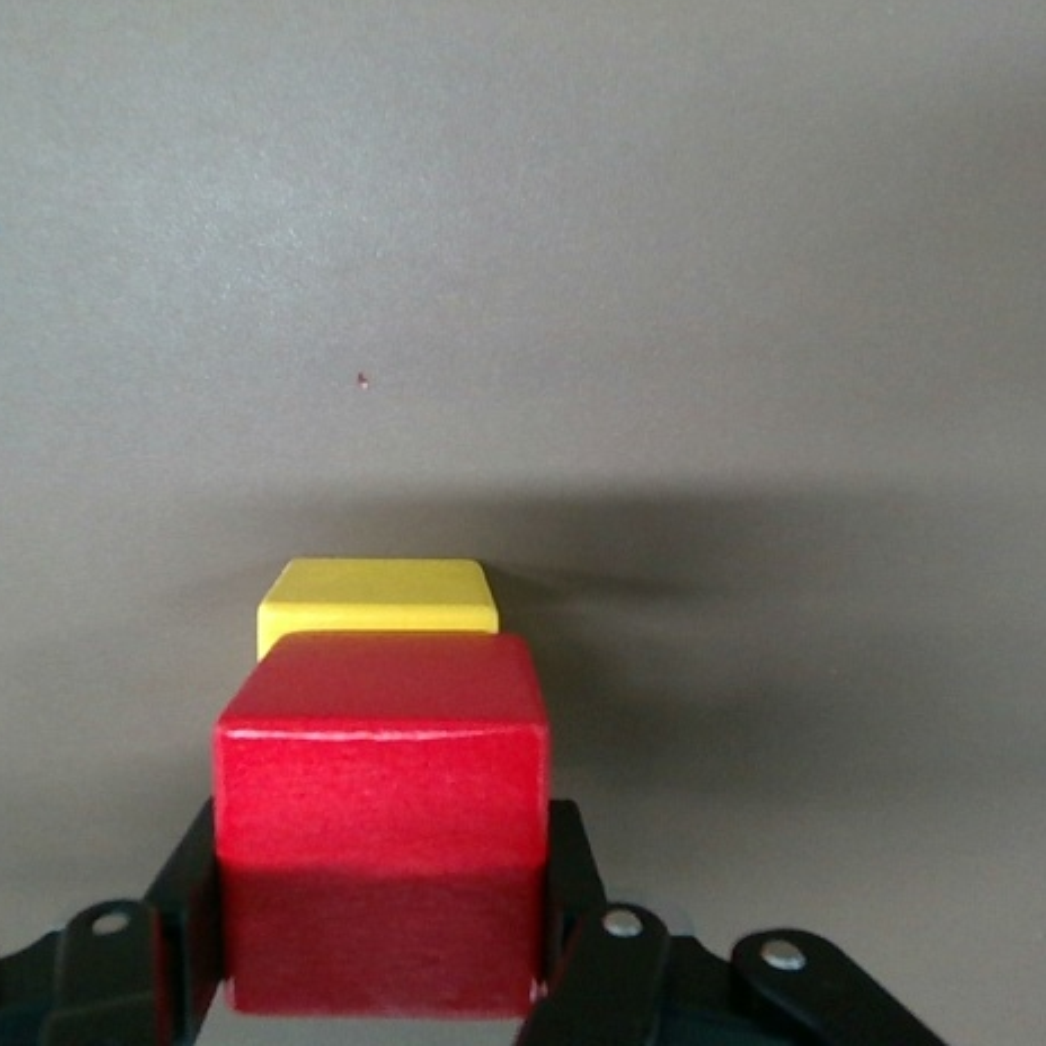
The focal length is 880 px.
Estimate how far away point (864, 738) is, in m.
0.230
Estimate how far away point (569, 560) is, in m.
0.220
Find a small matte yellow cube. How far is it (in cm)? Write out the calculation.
Location: (379, 598)
Opposite edges: (257, 611), (488, 585)
Apparent size = √((488 − 257)² + (611 − 585)²) = 232 px
Physical size ≈ 5.1 cm
Depth = focal length × physical size / apparent size = 880 × 5.1 / 232 = 19.3 cm
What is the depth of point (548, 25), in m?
0.199
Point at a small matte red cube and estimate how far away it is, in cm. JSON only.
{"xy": [382, 787], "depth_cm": 13.0}
